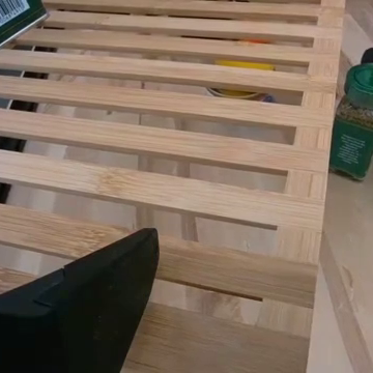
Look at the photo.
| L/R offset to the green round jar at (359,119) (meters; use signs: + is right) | +0.094 |
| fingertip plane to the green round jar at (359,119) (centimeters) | 19.5 |
